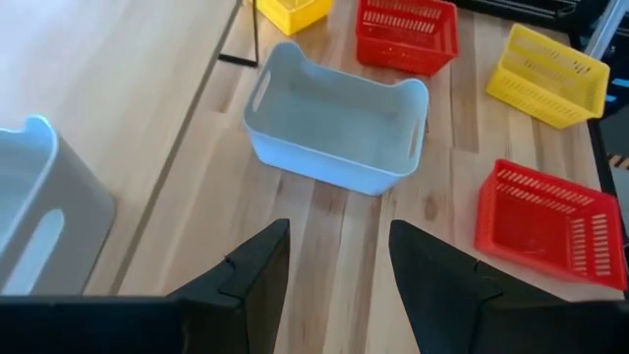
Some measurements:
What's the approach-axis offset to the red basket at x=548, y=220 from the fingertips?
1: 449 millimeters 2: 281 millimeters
2
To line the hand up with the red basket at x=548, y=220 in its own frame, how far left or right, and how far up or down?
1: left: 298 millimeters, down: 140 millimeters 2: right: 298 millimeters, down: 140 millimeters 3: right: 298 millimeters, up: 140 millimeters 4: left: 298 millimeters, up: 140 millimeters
2
